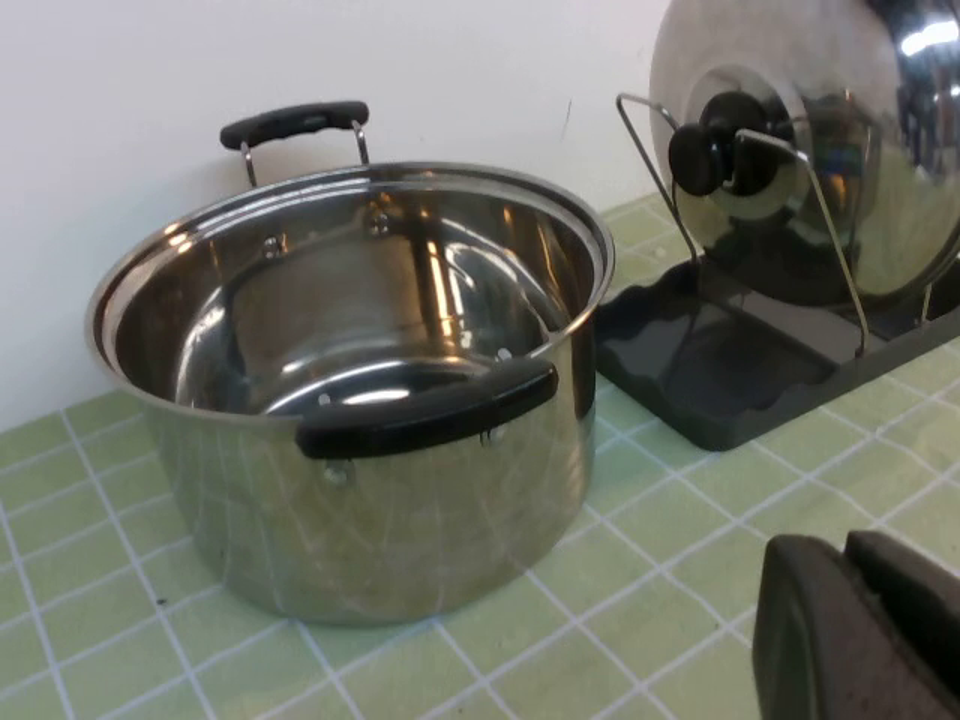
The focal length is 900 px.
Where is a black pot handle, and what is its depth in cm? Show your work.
Pixel: (458, 411)
Opposite edges: (298, 446), (556, 382)
Apparent size = sqrt((556 - 298)^2 + (446 - 382)^2) = 266 px
Physical size ≈ 8.4 cm
Depth = focal length * physical size / apparent size = 900 * 8.4 / 266 = 28.4 cm
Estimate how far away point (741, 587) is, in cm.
41.0
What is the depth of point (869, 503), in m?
0.443
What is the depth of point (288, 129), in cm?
51.8
